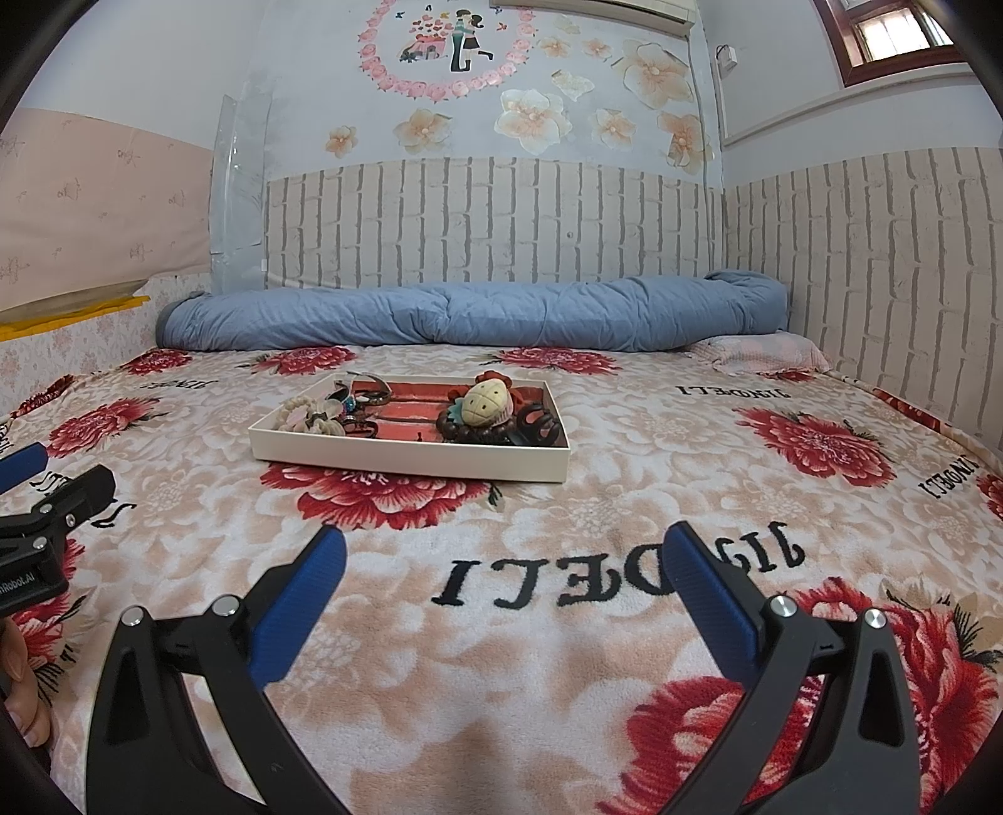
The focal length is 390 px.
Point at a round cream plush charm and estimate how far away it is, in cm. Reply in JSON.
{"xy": [489, 400], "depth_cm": 41.1}
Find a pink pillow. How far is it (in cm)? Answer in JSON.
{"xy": [778, 352], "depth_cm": 82.1}
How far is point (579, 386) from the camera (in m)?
0.626
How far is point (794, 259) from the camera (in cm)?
88.7
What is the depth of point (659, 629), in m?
0.182
